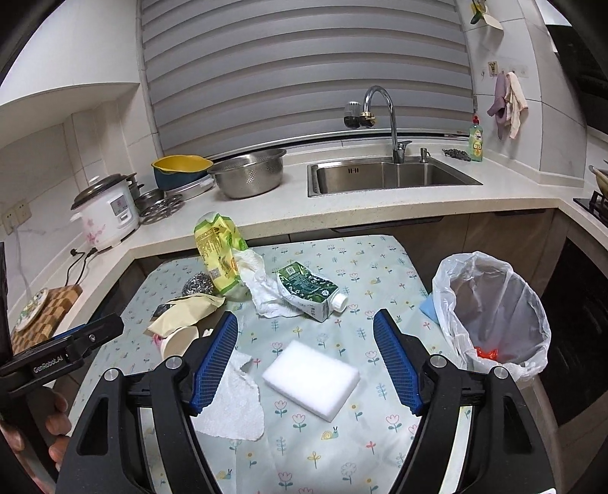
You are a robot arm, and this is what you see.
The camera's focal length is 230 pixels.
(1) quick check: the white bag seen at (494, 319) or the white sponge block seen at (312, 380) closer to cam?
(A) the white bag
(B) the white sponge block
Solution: B
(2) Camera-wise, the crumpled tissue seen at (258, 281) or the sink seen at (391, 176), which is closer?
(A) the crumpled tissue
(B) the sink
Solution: A
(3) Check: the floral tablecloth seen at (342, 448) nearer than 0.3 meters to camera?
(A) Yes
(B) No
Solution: A
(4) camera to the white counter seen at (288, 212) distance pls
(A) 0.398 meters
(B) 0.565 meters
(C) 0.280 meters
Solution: B
